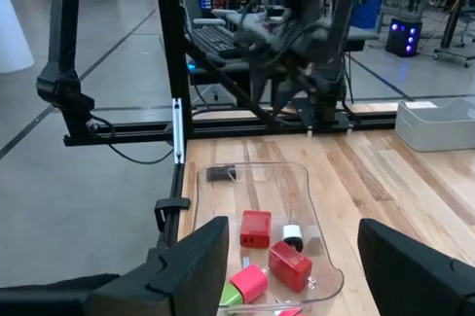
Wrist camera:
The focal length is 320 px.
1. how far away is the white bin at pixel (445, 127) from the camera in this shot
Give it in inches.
28.5 inches
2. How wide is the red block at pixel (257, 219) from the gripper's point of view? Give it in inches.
1.7 inches
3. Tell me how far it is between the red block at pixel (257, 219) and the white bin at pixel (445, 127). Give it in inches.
20.2 inches
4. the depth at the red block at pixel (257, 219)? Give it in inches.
20.1 inches
